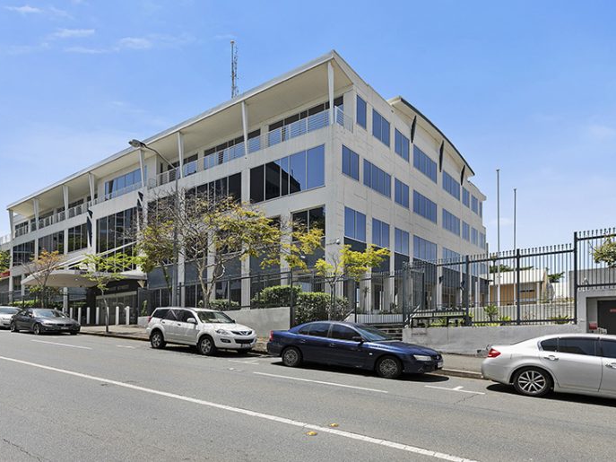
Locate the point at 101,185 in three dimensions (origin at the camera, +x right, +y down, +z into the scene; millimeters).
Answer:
(-17403, -3863, 46962)

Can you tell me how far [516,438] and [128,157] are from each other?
128 ft

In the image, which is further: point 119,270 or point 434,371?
point 119,270

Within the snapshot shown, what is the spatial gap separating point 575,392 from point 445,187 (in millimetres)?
33258

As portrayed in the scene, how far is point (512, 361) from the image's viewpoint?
35.4ft

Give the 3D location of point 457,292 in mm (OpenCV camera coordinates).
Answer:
(5107, 2078, 18783)

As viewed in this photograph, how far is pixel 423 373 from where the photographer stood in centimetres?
1276

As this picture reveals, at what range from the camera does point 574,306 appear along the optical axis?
15642 millimetres

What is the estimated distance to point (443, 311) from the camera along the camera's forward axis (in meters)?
18.6

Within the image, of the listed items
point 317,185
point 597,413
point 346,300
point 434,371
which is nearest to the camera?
point 597,413

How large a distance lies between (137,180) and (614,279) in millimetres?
34212

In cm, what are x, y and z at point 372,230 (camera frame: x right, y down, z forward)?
(343, -5, 2933)

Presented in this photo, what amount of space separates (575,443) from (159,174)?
114 ft

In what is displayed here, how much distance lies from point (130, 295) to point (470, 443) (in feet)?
116

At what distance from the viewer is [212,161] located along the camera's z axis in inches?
1323

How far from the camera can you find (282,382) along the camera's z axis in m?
11.3

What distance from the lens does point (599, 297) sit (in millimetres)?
15531

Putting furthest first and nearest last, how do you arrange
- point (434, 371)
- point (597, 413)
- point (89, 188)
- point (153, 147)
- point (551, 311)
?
1. point (89, 188)
2. point (153, 147)
3. point (551, 311)
4. point (434, 371)
5. point (597, 413)

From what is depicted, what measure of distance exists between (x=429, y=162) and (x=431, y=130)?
2.27m

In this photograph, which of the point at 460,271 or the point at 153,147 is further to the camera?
the point at 153,147

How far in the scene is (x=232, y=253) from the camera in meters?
26.7

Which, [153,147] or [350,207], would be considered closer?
[350,207]

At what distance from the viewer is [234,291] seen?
1145 inches
